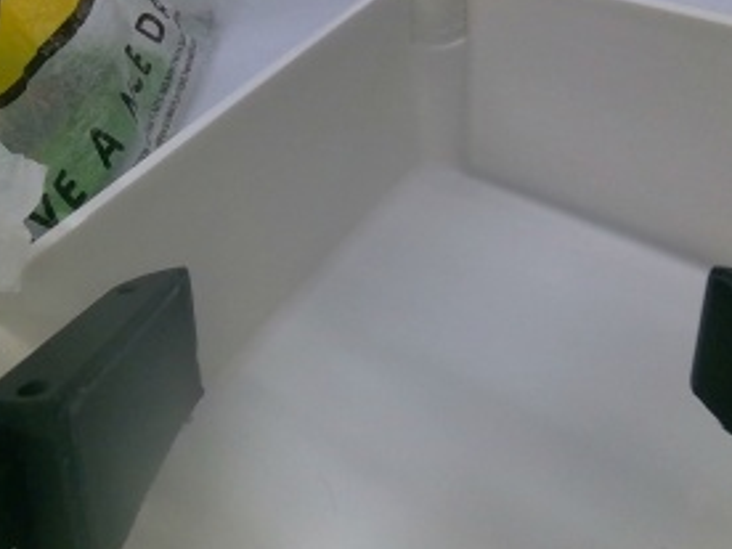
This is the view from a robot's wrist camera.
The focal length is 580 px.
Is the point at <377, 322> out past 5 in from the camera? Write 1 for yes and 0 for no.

1

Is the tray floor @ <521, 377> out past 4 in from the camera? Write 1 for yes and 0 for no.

1

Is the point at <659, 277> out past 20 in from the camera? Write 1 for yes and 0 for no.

0

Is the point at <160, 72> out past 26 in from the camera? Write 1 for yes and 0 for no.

0

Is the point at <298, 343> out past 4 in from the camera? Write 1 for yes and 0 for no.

1

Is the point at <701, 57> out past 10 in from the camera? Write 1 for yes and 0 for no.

0

